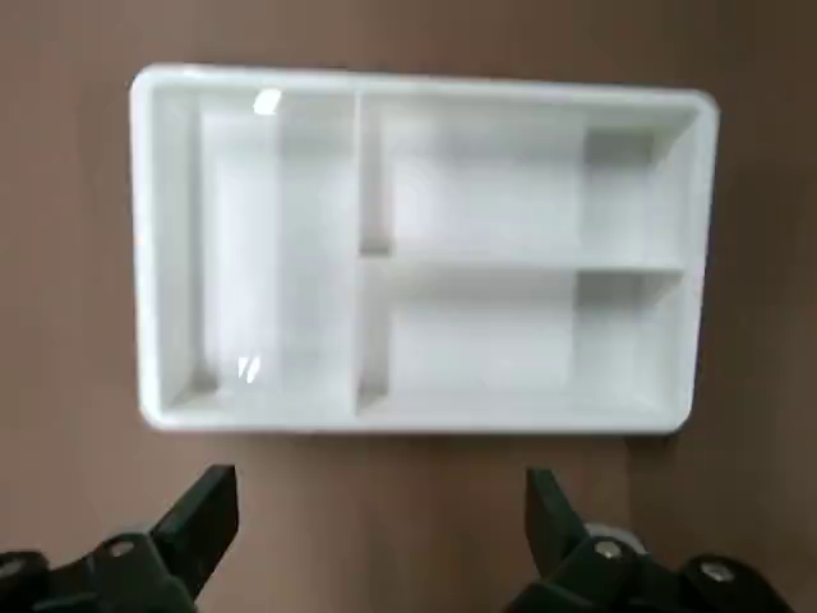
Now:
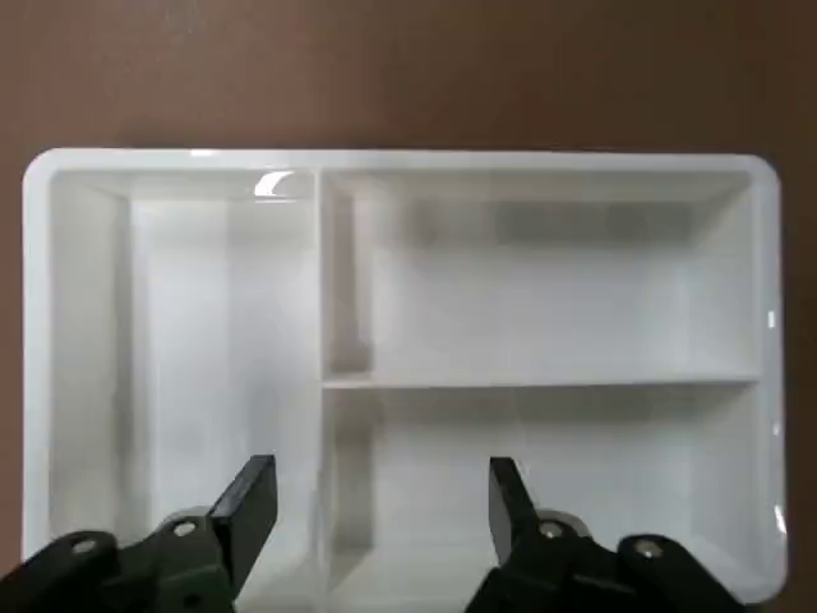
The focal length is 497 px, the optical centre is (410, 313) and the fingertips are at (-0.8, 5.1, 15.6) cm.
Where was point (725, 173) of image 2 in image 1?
[678, 107]
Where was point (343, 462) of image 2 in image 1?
[369, 323]
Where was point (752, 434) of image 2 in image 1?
[679, 312]
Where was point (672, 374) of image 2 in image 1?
[622, 264]
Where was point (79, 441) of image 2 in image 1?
[171, 307]
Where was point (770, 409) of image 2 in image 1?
[693, 292]
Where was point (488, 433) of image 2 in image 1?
[481, 309]
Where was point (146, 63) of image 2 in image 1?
out of view
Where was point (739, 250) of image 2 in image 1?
[682, 168]
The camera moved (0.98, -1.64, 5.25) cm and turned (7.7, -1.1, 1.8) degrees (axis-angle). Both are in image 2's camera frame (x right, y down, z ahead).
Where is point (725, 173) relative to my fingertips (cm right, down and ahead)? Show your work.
Same point in image 1: (678, 107)
Lens distortion: small
With the camera's turn undone = (678, 107) rotated by (-7.7, 1.1, -1.8) degrees = (672, 172)
Disparity in x = 672 − 725 = -53 px
Pixels from centre = 672 − 410 = 262 px
Depth = (focal length × move right − pixels from centre × move ahead) / disparity = (497 × 0.98 − 262 × 5.25) / (-53) = (487.06 − 1375.5) / (-53) = -888.44 / (-53) = 16.8 cm
Right of the camera ≈ 10.8 cm
Down from the camera ≈ -4.8 cm
Offset = (right, down, depth) − fingertips = (10.8, -4.8, 16.8) − (-0.8, 5.1, 15.6) = (11.6, -9.9, 1.2) cm
If I closed now, would that point be between the fingertips? no
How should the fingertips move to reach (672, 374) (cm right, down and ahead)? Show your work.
Same point in image 1: (622, 264)
Lens distortion: small
With the camera's turn undone = (622, 264) rotated by (-7.7, 1.1, -1.8) degrees = (632, 324)
Disparity in y = 324 − 374 = -50 px
Pixels from centre = 324 − 313 = 11 px
Depth = (focal length × move down − pixels from centre × move ahead) / disparity = (497 × (-1.64) − 11 × 5.25) / (-50) = (-815.08 − 57.75) / (-50) = -872.83 / (-50) = 17.5 cm
Right of the camera = (x − centre x) × depth / focal length = (672 − 410) × 17.5 / 497 = 9.2 cm
Down from the camera = (y − centre y) × depth / focal length = (374 − 313) × 17.5 / 497 = 2.1 cm
Offset = (right, down, depth) − fingertips = (9.2, 2.1, 17.5) − (-0.8, 5.1, 15.6) = (10.0, -3.0, 1.9) cm
If I closed now, would that point be between the fingertips? no
